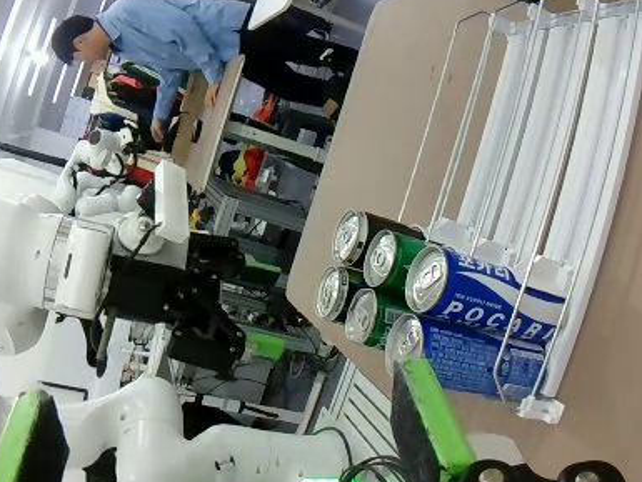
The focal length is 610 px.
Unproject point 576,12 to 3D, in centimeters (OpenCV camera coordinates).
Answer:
(31.8, -27.4, 66.6)

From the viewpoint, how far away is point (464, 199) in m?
0.823

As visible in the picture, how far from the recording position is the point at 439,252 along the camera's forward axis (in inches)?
20.88

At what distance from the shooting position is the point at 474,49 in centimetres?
90.5

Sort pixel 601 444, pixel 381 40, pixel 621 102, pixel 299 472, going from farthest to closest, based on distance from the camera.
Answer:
pixel 381 40 → pixel 299 472 → pixel 621 102 → pixel 601 444

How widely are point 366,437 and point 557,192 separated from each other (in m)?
0.550

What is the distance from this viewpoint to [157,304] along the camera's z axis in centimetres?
47.2

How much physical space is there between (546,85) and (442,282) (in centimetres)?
34.9

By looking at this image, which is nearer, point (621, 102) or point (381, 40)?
point (621, 102)

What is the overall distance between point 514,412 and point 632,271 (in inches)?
7.99

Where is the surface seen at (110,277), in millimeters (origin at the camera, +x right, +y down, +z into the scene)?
(-167, 30, 466)

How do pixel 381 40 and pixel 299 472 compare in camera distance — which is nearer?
pixel 299 472

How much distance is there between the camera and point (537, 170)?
0.694m

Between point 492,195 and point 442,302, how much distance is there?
29.3 cm

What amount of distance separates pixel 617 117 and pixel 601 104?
34 mm

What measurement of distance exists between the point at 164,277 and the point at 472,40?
26.75 inches

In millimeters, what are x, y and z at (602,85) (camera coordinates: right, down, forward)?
(318, -169, 616)

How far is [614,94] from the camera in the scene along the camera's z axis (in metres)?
0.598

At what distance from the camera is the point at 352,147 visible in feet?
4.317

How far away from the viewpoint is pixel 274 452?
1.101m

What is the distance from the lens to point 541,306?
55.9 cm

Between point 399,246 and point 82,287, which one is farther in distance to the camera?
point 399,246

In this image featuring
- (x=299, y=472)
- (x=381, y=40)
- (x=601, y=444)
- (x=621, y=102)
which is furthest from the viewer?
(x=381, y=40)
